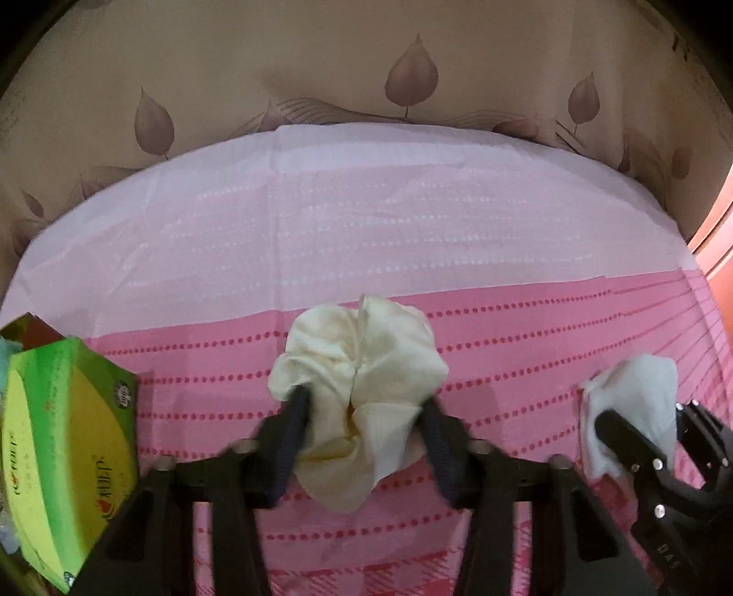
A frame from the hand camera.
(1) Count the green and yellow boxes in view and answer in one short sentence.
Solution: There is one green and yellow box.
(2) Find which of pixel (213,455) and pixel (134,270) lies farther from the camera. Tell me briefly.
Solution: Comparing pixel (134,270) and pixel (213,455), the more distant object is pixel (134,270).
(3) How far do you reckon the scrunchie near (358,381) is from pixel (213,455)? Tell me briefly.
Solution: The estimated distance from pixel (213,455) to the scrunchie near (358,381) is 82 mm.
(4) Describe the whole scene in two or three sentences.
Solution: A black gripper is around a bunched piece of cream fabric over a pink cloth with rows of dark pink dots. A green and yellow box stands at the left, and another black gripper at the right is by a piece of white fabric. Behind them is a beige surface with a brown leaf pattern.
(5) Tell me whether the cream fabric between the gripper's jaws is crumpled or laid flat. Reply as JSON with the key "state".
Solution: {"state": "crumpled"}
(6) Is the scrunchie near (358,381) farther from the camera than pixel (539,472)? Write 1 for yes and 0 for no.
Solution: 1
